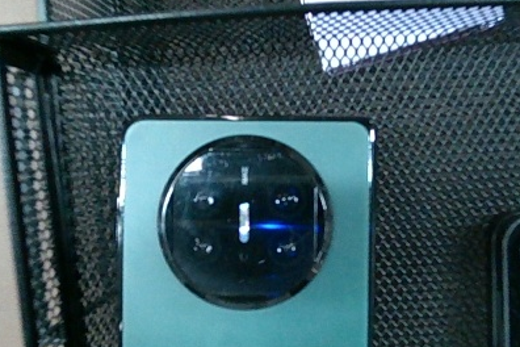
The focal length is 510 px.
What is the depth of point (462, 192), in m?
0.287
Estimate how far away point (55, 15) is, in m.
0.163
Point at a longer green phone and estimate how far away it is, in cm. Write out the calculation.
Pixel: (246, 229)
Edge pixels: (124, 314), (368, 314)
Size in the image = 368 - 124 = 244 px
Physical size ≈ 6.7 cm
Distance = focal length * physical size / size in the image = 510 * 6.7 / 244 = 14.0 cm
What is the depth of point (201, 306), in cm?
13.9
